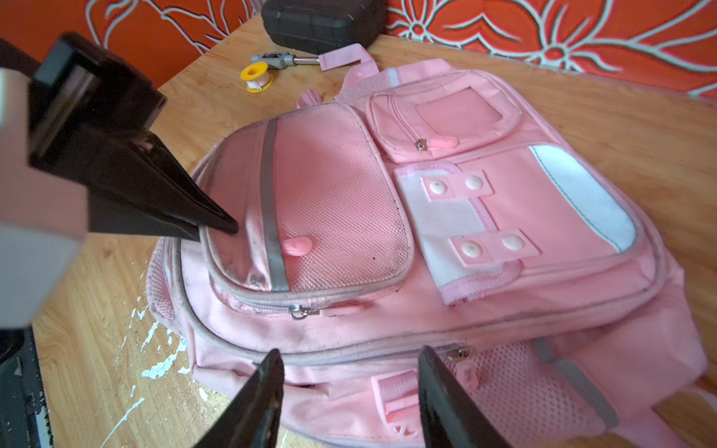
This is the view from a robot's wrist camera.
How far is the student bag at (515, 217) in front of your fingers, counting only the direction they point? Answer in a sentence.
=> The forward offset of the student bag at (515, 217) from the gripper's fingertips along the tool axis is 0.116 metres.
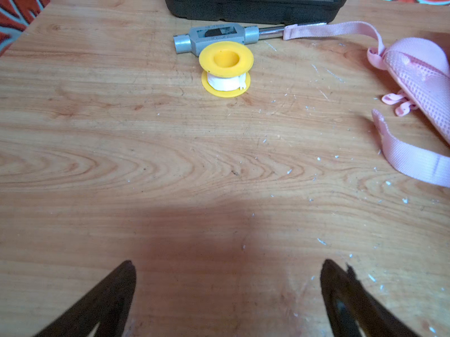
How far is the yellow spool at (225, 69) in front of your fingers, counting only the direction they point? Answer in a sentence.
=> The forward offset of the yellow spool at (225, 69) from the gripper's fingertips along the tool axis is 0.154 metres.
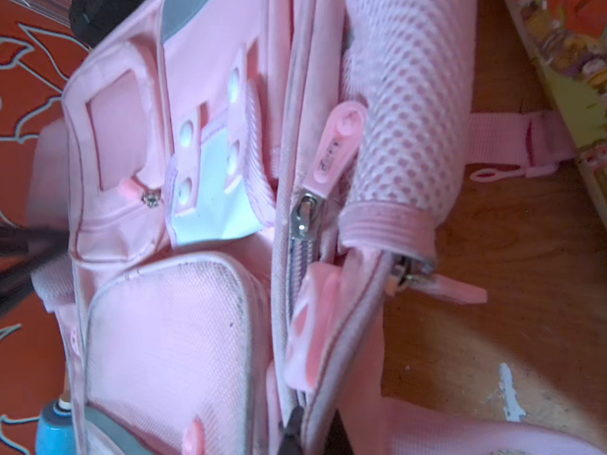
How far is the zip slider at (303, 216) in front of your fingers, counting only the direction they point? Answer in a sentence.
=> The forward offset of the zip slider at (303, 216) from the gripper's fingertips along the tool axis is 0.027 metres.
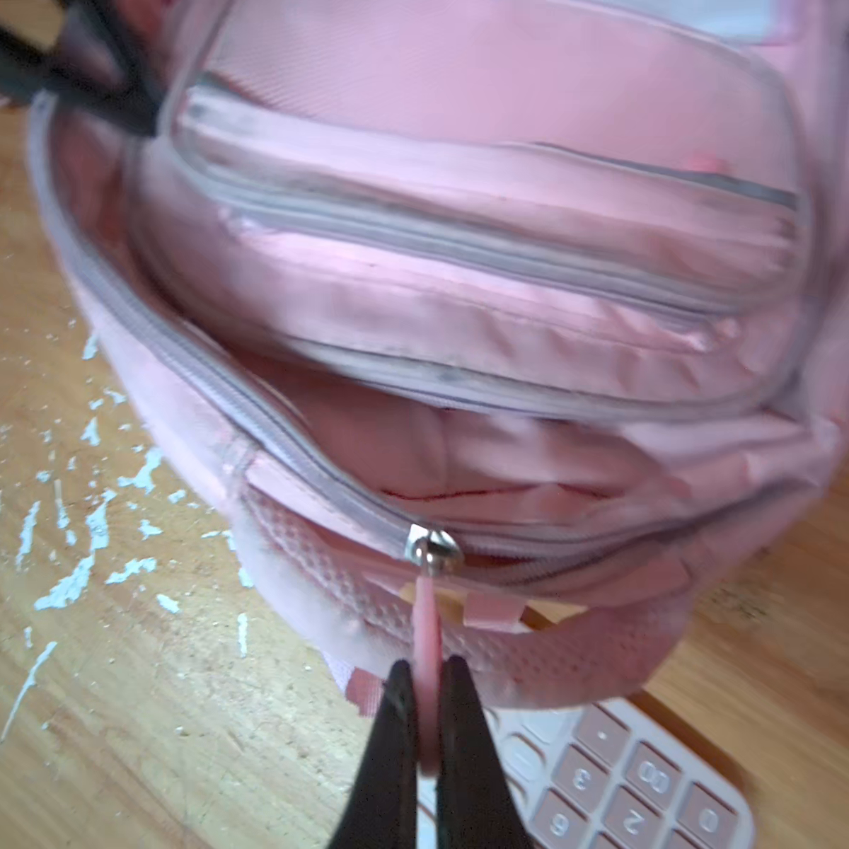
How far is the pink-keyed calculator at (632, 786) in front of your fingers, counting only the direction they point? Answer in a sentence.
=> The forward offset of the pink-keyed calculator at (632, 786) from the gripper's fingertips along the tool axis is 0.041 metres.
